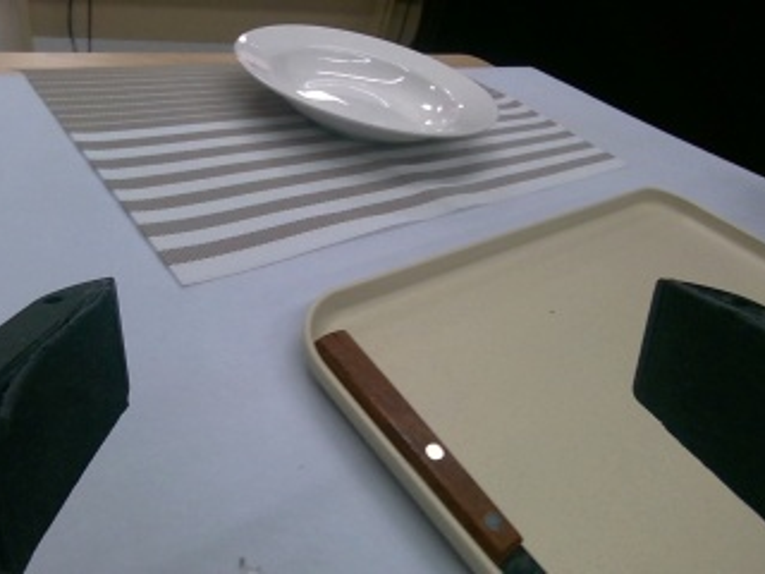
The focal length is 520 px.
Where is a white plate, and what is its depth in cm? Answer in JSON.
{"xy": [376, 89], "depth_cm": 46.0}
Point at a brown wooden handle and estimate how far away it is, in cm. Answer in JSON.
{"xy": [357, 374], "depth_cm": 19.3}
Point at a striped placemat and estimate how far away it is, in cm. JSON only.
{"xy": [242, 185], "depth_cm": 30.8}
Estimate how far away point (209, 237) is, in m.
0.262
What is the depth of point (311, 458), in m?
0.179
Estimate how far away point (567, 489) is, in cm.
19.2
